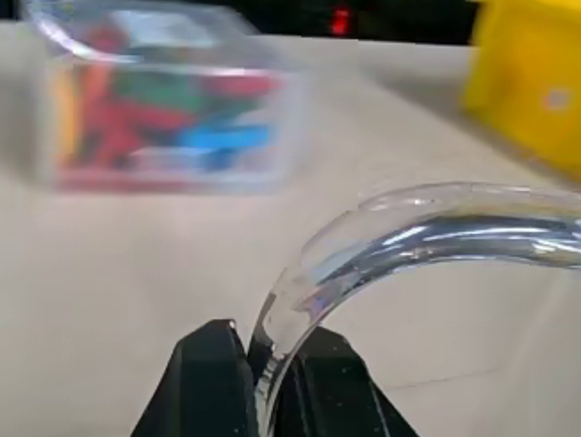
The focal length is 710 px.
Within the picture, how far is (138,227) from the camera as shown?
25.9cm

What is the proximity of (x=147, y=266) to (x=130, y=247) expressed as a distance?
0.55 inches

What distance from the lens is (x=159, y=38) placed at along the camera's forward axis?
294 millimetres

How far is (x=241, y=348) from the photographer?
7.8cm

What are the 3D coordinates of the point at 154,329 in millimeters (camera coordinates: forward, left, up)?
(205, 40, -33)

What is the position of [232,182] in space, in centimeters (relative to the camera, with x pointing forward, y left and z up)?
(29.0, 2.4, 1.4)

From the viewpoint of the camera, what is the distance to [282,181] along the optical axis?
0.302m

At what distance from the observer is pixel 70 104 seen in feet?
0.846

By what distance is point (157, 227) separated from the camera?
0.858 feet

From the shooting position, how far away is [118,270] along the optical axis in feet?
0.760

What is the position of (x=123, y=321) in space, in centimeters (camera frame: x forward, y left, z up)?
(20.5, 5.0, -3.1)

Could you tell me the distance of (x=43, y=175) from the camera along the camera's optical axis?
0.271 m

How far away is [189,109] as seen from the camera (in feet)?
0.888

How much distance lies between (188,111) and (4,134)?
98 mm
